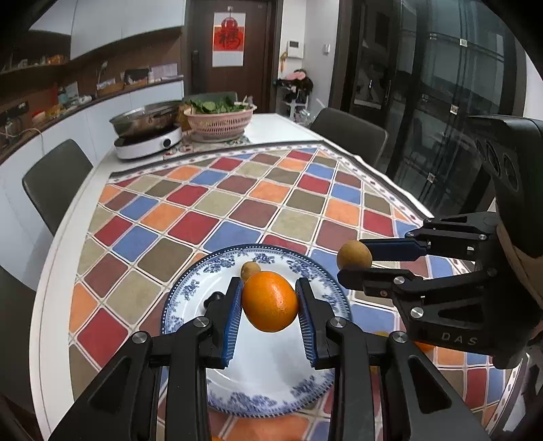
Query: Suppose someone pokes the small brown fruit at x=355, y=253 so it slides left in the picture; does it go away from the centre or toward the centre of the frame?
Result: Toward the centre
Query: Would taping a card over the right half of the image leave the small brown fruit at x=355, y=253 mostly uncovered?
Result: No
